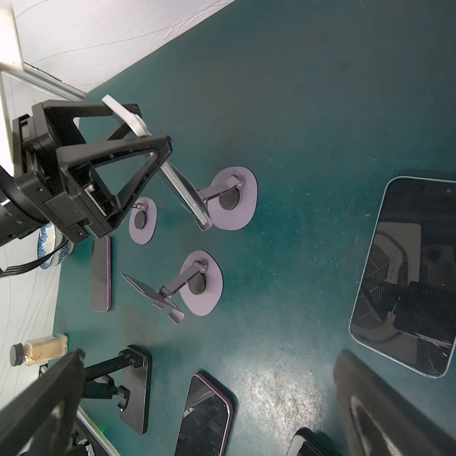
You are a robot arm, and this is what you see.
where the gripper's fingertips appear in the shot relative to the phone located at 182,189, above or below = below
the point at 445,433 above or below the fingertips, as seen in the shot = below
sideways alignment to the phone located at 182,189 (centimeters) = 2.3 to the left
